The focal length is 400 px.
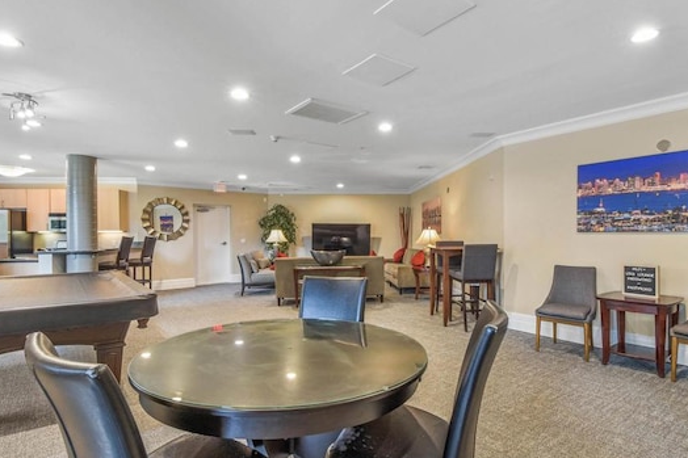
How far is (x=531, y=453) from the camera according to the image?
221cm

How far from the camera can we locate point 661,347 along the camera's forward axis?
10.6ft

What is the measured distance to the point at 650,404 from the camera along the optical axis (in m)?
2.75

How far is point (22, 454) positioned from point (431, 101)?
3870mm

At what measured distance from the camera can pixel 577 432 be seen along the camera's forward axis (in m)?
2.41

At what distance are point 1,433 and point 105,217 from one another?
20.2 feet

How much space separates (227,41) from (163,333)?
3.75 metres

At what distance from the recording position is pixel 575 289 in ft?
13.4

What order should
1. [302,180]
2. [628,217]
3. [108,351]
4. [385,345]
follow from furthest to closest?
[302,180], [628,217], [108,351], [385,345]

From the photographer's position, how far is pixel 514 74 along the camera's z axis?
3013 millimetres

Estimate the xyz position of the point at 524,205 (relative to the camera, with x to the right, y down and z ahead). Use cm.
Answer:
(223, -29, 478)

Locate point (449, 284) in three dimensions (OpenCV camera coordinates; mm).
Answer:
(1394, 721, 5148)

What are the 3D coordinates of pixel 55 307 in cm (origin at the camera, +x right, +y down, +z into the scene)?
(-186, 51, 266)

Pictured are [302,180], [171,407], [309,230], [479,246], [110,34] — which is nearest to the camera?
[171,407]

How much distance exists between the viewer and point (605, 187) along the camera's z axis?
4.00 metres

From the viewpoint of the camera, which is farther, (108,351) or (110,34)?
(108,351)

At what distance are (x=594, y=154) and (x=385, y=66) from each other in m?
2.73

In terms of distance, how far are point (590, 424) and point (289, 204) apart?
902 cm

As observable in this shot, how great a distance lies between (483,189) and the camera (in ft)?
18.6

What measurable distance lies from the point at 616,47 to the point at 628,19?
397 millimetres

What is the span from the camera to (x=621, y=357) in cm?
373

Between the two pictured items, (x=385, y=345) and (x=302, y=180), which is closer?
(x=385, y=345)

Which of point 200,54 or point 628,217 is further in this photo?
point 628,217
